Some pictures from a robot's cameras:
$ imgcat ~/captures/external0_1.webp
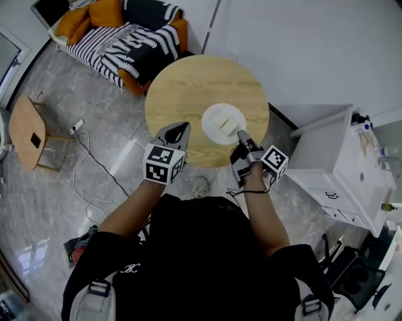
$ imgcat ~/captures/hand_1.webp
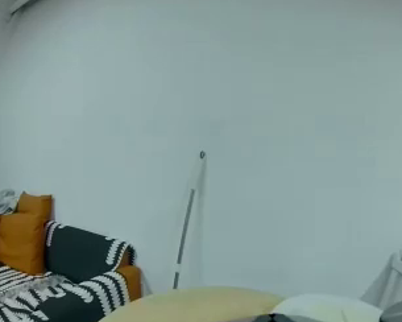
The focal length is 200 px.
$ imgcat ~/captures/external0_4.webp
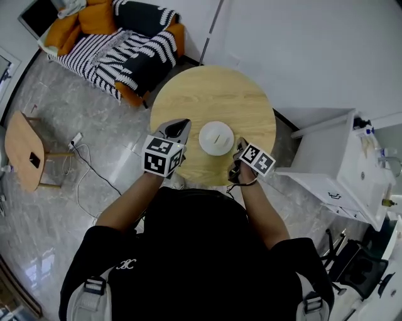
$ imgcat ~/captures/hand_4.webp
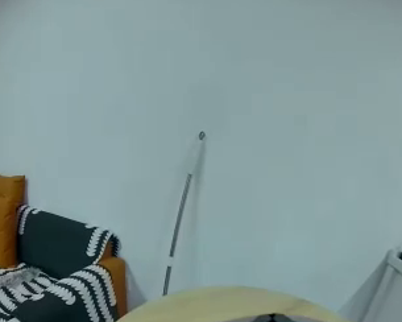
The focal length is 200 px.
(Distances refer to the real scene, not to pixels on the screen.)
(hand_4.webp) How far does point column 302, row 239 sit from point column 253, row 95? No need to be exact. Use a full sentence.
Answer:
From point column 253, row 95 to point column 302, row 239 it is 641 mm.
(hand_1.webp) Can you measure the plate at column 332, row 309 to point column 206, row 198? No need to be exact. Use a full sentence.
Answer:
The plate at column 332, row 309 and point column 206, row 198 are 782 mm apart.
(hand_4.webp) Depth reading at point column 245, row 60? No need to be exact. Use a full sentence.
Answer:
In camera coordinates, point column 245, row 60 has a depth of 835 mm.
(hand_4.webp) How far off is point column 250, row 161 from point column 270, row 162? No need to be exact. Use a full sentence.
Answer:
Point column 270, row 162 and point column 250, row 161 are 80 mm apart.
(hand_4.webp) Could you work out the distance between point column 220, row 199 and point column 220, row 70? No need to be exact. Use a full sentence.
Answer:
The vector from point column 220, row 199 to point column 220, row 70 has a length of 538 mm.
